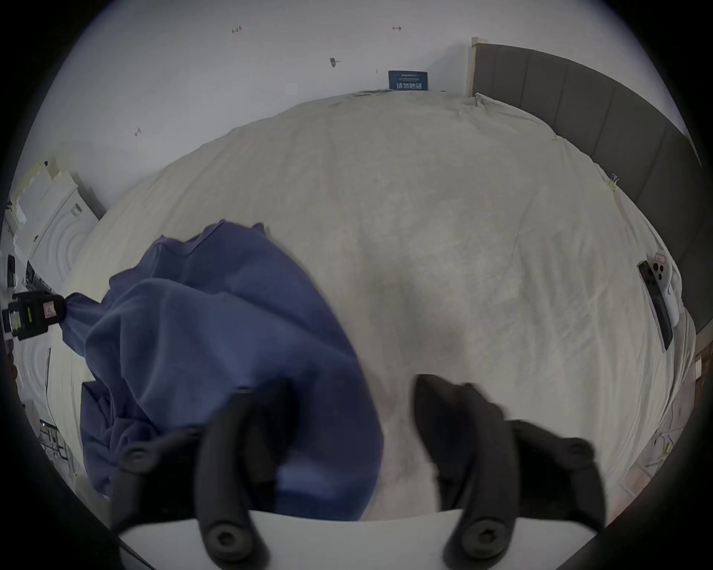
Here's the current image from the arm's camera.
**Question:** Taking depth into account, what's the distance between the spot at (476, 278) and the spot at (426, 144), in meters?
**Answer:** 0.241 metres

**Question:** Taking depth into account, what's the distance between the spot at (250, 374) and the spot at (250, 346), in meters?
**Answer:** 0.025 metres

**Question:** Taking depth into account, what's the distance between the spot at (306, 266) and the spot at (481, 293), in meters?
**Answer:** 0.141 metres

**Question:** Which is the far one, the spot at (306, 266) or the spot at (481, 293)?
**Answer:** the spot at (306, 266)

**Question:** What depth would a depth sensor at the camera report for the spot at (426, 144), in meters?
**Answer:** 0.267 metres

